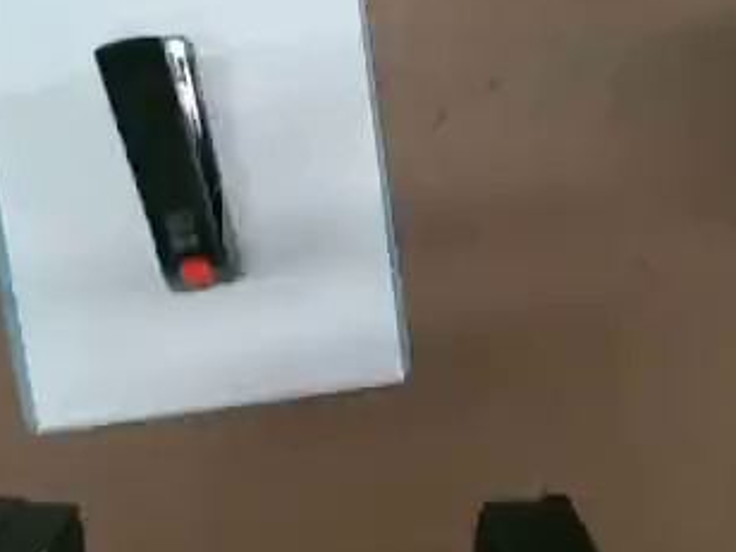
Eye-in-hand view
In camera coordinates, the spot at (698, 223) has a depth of 534 mm.
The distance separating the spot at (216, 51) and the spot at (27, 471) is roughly 261 mm.
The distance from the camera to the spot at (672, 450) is 558 mm.
